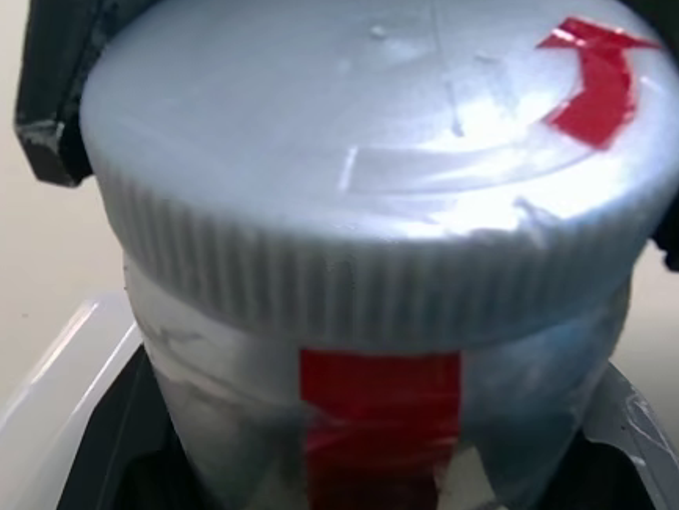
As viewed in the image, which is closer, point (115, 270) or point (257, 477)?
point (257, 477)

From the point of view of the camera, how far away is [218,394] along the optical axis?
0.208 feet

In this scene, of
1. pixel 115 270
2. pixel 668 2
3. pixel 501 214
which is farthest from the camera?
pixel 115 270

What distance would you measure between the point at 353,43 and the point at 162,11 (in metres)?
0.025

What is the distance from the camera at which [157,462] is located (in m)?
0.079

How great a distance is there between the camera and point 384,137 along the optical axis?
0.176 ft

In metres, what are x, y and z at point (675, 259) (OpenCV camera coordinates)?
(0.033, 0.001, 0.063)

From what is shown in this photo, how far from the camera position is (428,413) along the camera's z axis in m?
0.060

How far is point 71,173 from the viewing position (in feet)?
0.227

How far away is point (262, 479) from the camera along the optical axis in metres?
0.070

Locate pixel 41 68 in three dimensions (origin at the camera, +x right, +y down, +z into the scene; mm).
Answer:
(-34, -21, 69)

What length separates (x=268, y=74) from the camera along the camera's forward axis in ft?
0.196

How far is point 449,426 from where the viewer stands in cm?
6.2

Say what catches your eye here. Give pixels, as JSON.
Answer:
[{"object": "box", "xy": [11, 480]}]

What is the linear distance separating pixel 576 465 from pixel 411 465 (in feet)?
0.096

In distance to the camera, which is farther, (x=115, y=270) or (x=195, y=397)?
(x=115, y=270)

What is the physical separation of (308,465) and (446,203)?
0.111 ft
